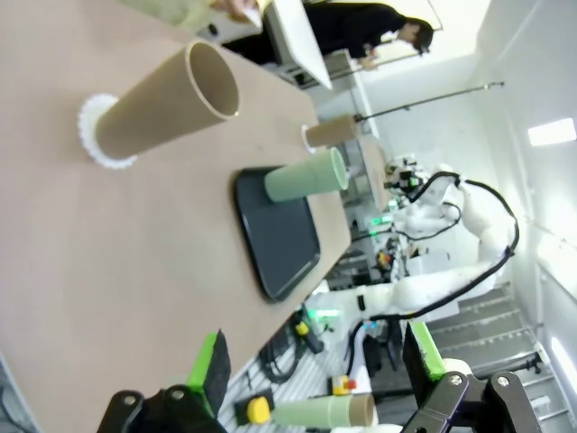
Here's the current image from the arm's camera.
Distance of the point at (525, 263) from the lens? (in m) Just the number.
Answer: 3.834
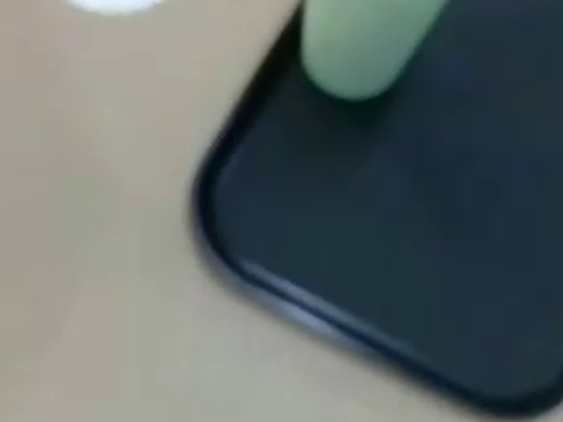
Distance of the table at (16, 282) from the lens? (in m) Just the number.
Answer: 0.403
